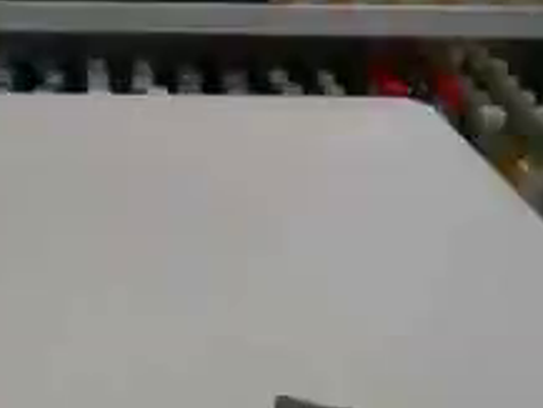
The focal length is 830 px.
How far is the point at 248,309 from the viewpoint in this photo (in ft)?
1.37

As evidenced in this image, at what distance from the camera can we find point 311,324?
0.41m

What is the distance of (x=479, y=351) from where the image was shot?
16.24 inches

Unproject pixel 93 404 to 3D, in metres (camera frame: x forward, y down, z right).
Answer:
(0.337, 0.084, -0.074)

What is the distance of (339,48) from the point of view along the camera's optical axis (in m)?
1.37

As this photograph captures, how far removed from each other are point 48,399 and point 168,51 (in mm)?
1043

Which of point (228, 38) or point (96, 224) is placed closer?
point (96, 224)

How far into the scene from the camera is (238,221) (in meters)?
0.49

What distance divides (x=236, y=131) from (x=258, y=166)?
0.186 feet

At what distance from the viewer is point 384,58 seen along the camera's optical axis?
134.0cm

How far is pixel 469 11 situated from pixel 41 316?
0.92 meters

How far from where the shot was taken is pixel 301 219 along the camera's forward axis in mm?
504

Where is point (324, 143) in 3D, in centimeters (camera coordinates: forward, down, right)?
(60.6, -4.1, 3.3)

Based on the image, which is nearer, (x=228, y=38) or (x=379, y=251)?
(x=379, y=251)

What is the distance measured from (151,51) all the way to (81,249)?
91.4cm

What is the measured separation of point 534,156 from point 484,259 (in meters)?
0.87

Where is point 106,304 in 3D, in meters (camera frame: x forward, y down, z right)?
(0.401, 0.049, -0.082)

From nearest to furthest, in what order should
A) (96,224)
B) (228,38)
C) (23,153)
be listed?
(96,224)
(23,153)
(228,38)

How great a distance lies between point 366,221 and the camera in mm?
514

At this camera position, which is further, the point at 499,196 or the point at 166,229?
the point at 499,196

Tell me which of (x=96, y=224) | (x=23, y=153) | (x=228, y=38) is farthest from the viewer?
(x=228, y=38)

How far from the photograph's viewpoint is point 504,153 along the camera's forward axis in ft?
4.31
